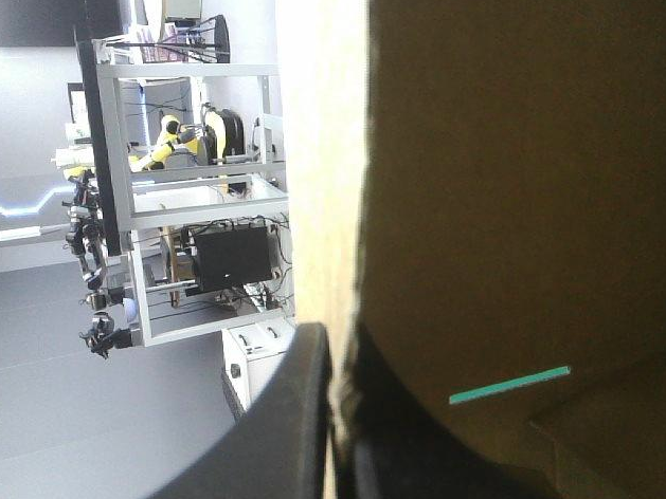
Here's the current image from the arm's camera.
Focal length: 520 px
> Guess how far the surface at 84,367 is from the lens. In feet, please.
~9.1 ft
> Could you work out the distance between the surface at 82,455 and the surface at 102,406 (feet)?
~1.0 ft
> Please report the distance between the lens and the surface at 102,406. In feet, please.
~8.3 ft
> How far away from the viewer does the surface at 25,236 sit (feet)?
~12.2 ft
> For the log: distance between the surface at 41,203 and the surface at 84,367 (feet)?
~5.4 ft
